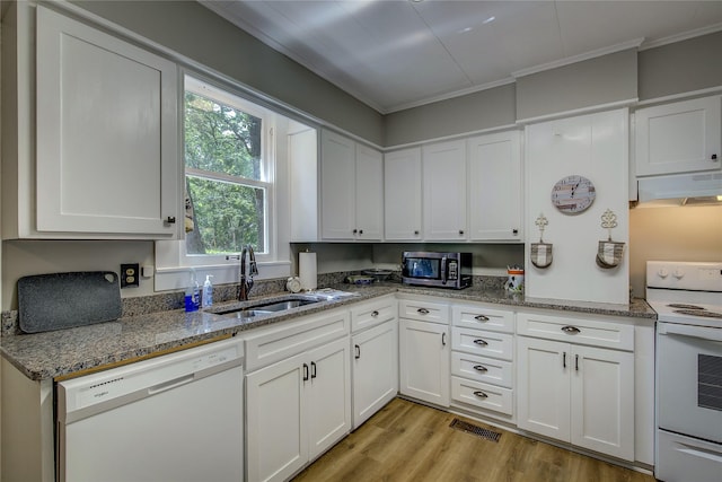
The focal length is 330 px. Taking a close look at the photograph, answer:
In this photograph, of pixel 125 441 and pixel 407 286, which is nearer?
pixel 125 441

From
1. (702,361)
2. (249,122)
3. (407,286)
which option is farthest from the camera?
(407,286)

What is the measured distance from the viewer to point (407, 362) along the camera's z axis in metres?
2.81

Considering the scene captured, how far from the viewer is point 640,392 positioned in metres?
1.97

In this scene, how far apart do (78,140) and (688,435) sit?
331cm

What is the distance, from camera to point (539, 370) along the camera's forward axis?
2252mm

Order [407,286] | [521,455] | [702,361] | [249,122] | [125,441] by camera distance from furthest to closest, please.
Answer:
[407,286] → [249,122] → [521,455] → [702,361] → [125,441]

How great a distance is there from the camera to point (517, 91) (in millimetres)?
2609

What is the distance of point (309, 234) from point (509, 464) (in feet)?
6.65

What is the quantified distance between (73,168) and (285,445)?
1.64m

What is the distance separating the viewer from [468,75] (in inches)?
106

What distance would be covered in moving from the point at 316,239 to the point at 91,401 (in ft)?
5.59

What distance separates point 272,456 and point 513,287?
2.07 meters

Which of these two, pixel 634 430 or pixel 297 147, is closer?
pixel 634 430

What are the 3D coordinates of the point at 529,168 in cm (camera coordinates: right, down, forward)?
(128, -55, 253)

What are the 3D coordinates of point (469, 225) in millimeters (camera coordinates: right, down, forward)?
(948, -138, 2895)

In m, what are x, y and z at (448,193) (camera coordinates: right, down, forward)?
(0.79, -0.43, 3.01)

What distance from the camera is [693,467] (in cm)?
180

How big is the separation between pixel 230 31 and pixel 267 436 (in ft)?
7.44

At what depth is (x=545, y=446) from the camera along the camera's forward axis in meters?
2.21

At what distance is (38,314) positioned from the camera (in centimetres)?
144

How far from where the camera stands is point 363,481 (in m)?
1.87

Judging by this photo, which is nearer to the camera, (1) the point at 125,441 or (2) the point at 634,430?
(1) the point at 125,441
